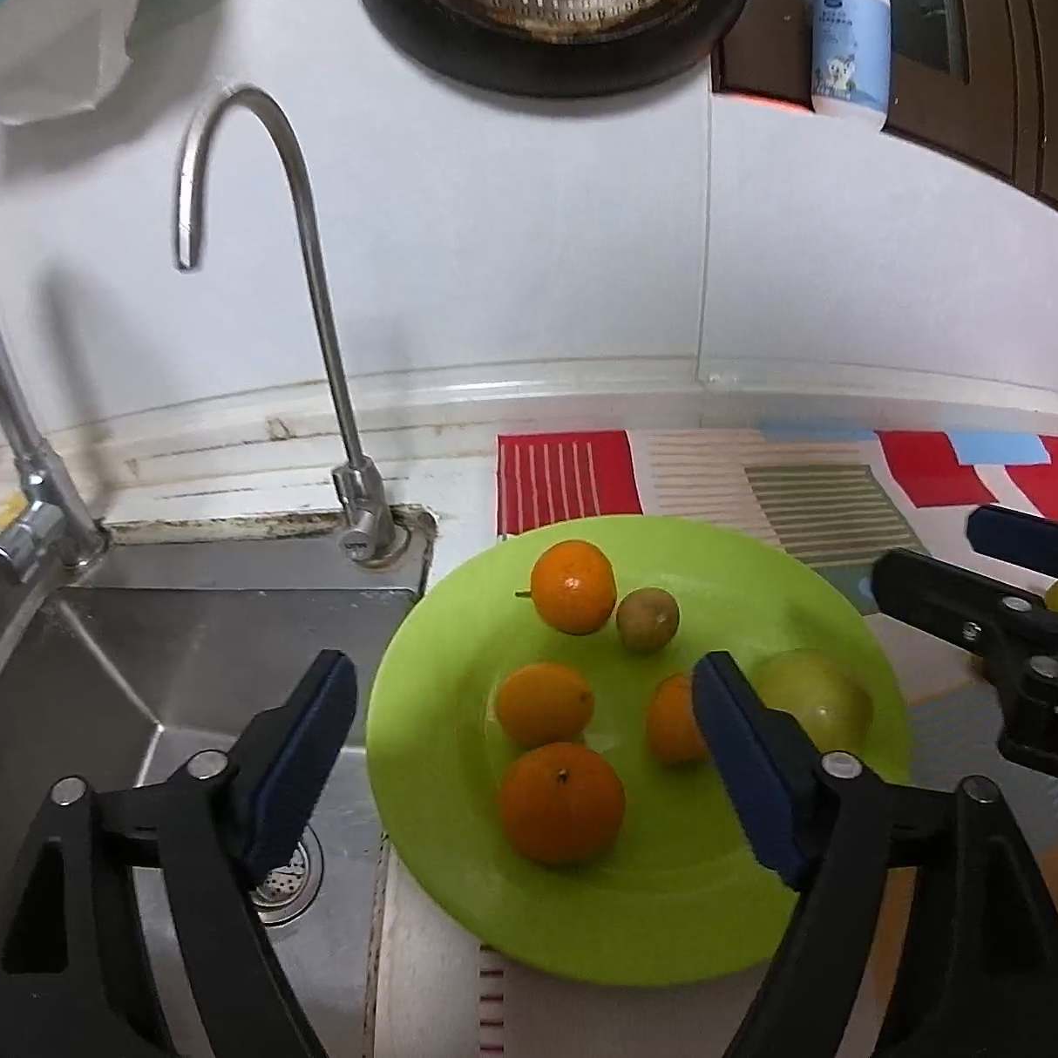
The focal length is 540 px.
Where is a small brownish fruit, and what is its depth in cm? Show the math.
Pixel: (647, 620)
Endpoints: (647, 587), (647, 654)
Size in pixels = 654 - 587 = 67 px
Real size ≈ 2.9 cm
Distance = focal length · real size / size in pixels = 540 · 2.9 / 67 = 23.4 cm
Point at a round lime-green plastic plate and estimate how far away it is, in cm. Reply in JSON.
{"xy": [442, 839], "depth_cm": 15.3}
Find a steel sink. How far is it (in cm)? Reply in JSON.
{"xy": [121, 674], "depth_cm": 25.4}
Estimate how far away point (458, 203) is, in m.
0.286
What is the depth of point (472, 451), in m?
0.372
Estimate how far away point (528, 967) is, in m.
0.123
